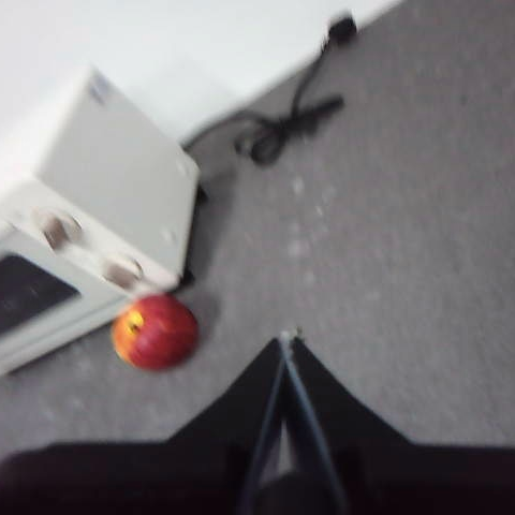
Do you know how wide the apple located at 156,332 is? Answer in a sentence.
Answer:
It's about 7.4 centimetres across.
